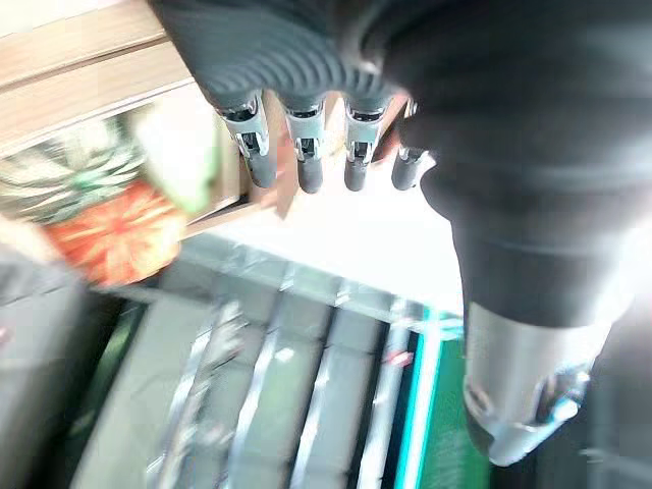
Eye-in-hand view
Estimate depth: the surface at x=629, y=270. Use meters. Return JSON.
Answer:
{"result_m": 0.053}
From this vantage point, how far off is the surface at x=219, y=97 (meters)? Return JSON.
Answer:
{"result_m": 0.088}
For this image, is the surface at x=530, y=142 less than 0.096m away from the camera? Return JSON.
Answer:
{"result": true}
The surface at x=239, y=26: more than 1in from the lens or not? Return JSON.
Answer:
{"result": true}
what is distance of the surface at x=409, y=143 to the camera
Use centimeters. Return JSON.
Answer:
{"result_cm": 6.7}
